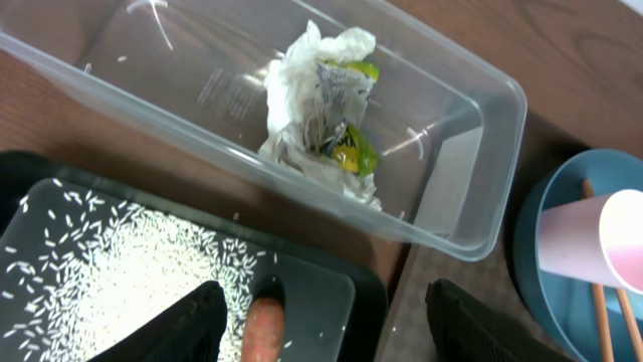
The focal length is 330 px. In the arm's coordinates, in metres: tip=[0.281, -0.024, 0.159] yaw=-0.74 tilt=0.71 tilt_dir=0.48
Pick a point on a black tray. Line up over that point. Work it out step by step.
Black tray: at (25, 169)
Where the gripper would land: (261, 266)
Gap right in the picture ≈ -0.156 m
Gap up in the picture ≈ 0.062 m
Picture right, in the arm's axes = (cos(yaw), sin(yaw)) = (cos(-0.74), sin(-0.74)) = (0.738, -0.674)
Picture up, in the arm's axes = (-sin(yaw), cos(yaw)) = (0.674, 0.738)
Move = gap right * picture right + gap up * picture up = -0.156 * (0.738, -0.674) + 0.062 * (0.674, 0.738) = (-0.073, 0.151) m
Goal = tip + move = (0.281, -0.024) + (-0.073, 0.151) = (0.208, 0.127) m
Distance to move = sqrt((-0.073)^2 + 0.151^2) = 0.168 m
Lined up before moving (within 0.02 m)? 0.168 >= 0.02, so no
